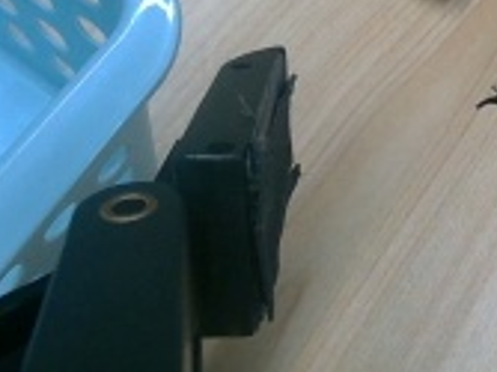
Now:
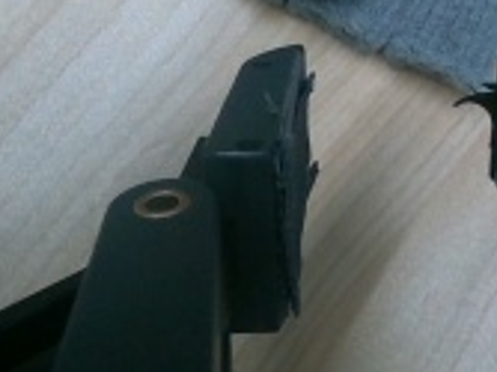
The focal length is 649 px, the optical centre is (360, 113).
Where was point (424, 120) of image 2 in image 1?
[419, 15]
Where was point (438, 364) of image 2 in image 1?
[433, 161]
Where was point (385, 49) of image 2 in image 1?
out of view
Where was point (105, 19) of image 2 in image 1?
out of view
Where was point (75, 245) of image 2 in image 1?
[196, 83]
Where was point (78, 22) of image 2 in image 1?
out of view
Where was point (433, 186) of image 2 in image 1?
[426, 55]
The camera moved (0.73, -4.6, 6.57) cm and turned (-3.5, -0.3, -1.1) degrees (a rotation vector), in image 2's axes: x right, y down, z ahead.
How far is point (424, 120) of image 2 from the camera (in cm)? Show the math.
Match in image 1: (419, 15)
Lens distortion: small
With the camera's turn undone = (419, 15) rotated by (3.5, 0.3, 1.1) degrees = (425, -25)
Parallax in y = -25 − 120 = -145 px
Pixels from centre = -25 − 113 = -138 px
Depth = (focal length × move down − pixels from centre × move ahead) / parallax = (649 × (-4.6) − (-138) × 6.57) / (-145) = (-2985.4 − (-906.66)) / (-145) = -2078.74 / (-145) = 14.3 cm
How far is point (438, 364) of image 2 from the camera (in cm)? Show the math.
Match in image 1: (433, 161)
Lens distortion: small
With the camera's turn undone = (433, 161) rotated by (3.5, 0.3, 1.1) degrees = (436, 123)
Parallax in y = 123 − 364 = -241 px
Pixels from centre = 123 − 113 = 10 px
Depth = (focal length × move down − pixels from centre × move ahead) / parallax = (649 × (-4.6) − 10 × 6.57) / (-241) = (-2985.4 − 65.7) / (-241) = -3051.1 / (-241) = 12.7 cm
